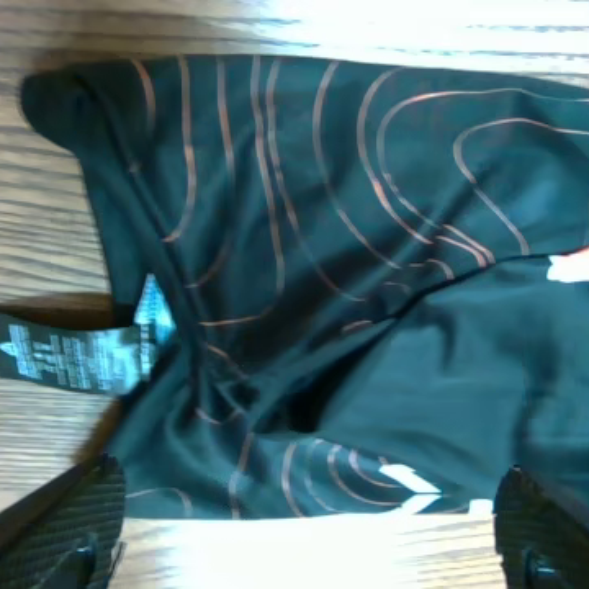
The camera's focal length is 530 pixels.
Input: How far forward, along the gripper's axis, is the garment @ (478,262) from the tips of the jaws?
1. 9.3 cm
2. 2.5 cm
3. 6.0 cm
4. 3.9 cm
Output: 1
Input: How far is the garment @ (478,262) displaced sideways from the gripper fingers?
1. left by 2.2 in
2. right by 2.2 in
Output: 2
